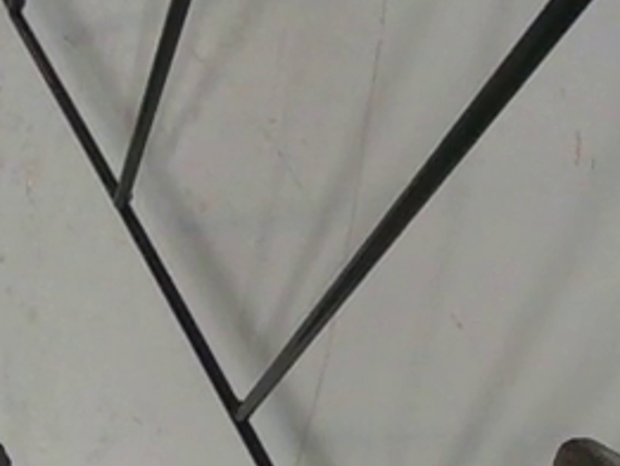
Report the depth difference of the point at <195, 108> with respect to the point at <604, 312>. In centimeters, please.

5.8 centimetres.

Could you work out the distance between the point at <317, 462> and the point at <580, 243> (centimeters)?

10.8 centimetres.

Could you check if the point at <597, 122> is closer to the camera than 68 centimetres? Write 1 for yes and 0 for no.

1

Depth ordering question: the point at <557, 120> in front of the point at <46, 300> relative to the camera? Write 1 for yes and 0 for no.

1

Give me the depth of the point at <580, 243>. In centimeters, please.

30.6 centimetres.

